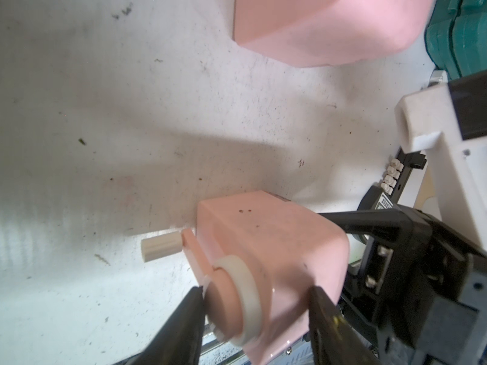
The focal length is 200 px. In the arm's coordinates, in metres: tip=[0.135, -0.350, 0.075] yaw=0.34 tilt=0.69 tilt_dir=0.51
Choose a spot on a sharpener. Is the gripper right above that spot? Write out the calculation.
Sharpener: at (268, 249)
Spot straight below the gripper: (257, 297)
Error right in the image ≈ 0.004 m
Error up in the image ≈ 0.024 m
Image right, in the arm's axes = (cos(yaw), sin(yaw)) = (cos(0.34), sin(0.34)) = (0.943, 0.333)
Image up, in the arm's axes = (-sin(yaw), cos(yaw)) = (-0.333, 0.943)
Move = error right × image right + error up × image up = 0.004 × (0.943, 0.333) + 0.024 × (-0.333, 0.943) = (-0.004, 0.024) m
New position = tip + move = (0.135, -0.350) + (-0.004, 0.024) = (0.131, -0.326) m
Length of the move = √((-0.004)² + 0.024²) = 0.024 m
Lined up (within 0.02 m)? 0.024 ≥ 0.02, so no
